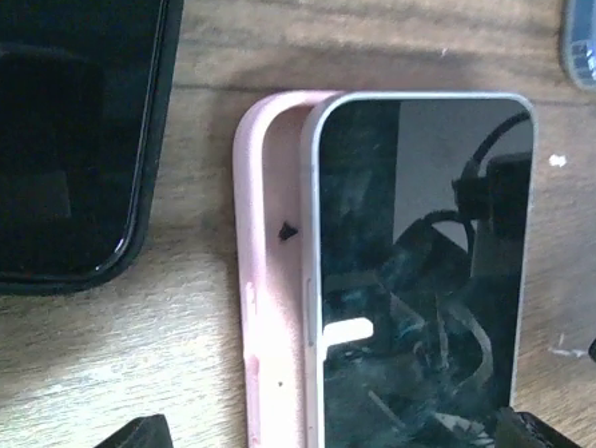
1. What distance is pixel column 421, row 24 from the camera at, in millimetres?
146 mm.
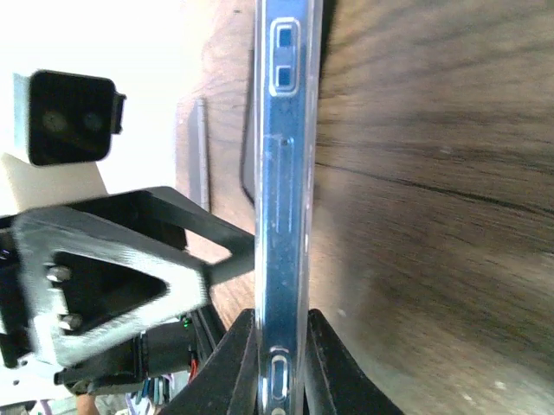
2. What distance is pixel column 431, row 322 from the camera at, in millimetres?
108 mm.
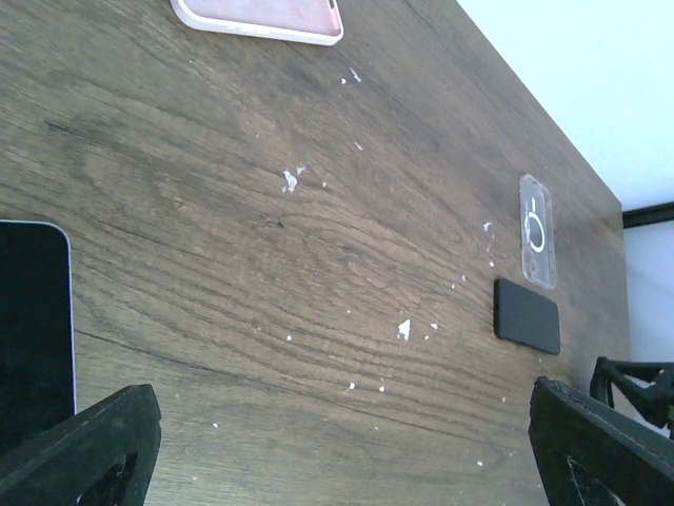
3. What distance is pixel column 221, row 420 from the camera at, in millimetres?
249 mm.
